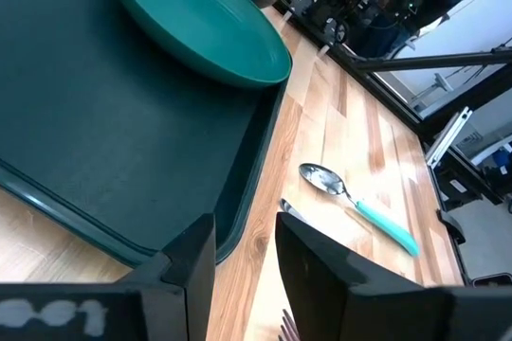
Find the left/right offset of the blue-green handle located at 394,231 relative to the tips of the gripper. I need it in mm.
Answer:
208 millimeters right
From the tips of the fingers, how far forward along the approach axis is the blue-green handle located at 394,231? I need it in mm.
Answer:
242 millimeters
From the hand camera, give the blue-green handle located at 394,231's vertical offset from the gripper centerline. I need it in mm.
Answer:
145 millimeters down
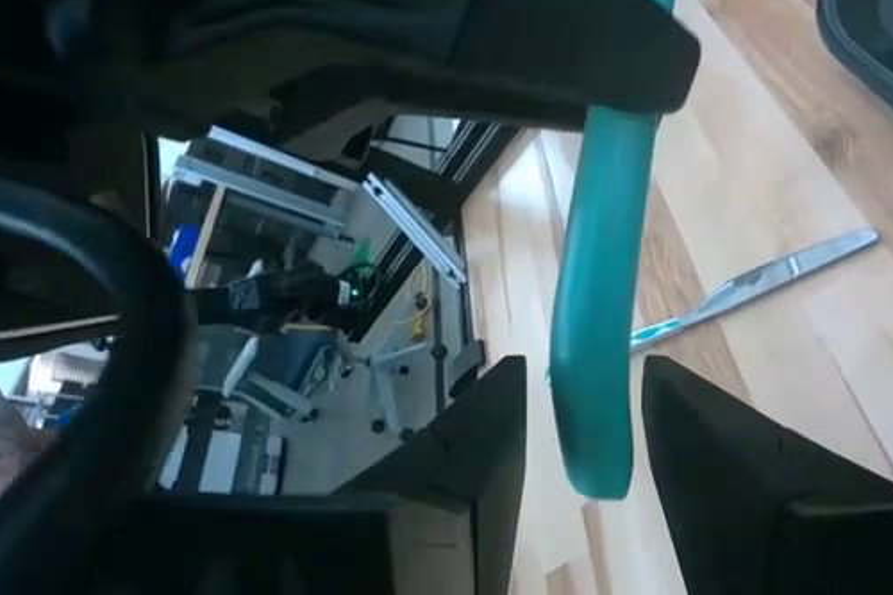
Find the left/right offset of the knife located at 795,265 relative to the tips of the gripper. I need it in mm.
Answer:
116 millimeters right
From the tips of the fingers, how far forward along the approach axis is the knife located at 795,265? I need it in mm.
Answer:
165 millimeters
